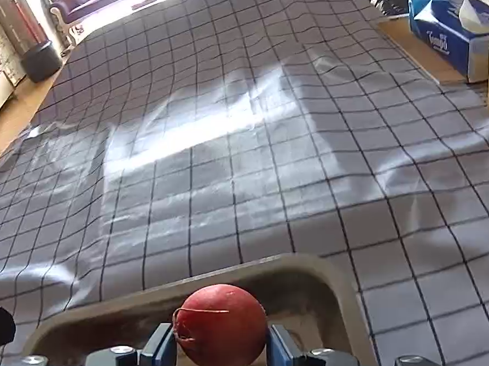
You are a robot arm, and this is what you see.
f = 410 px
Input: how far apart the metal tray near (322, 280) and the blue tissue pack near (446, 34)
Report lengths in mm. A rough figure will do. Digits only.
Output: 349
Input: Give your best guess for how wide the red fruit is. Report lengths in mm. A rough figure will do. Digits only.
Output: 31
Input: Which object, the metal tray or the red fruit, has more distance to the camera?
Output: metal tray
